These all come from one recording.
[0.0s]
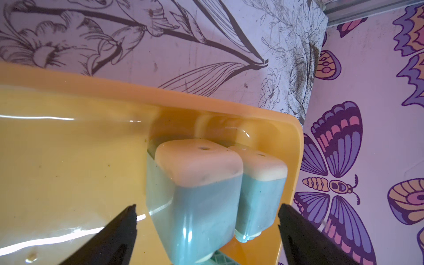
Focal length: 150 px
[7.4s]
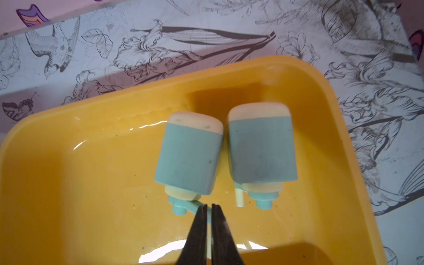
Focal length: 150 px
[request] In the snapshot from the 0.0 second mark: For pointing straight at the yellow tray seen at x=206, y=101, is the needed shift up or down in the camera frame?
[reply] up
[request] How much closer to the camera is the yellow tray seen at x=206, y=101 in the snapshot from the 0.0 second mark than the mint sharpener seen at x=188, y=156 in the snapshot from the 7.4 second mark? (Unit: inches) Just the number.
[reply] 1.4
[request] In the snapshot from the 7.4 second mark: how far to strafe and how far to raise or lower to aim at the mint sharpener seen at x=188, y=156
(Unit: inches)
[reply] 0.7 left, then 0.5 up
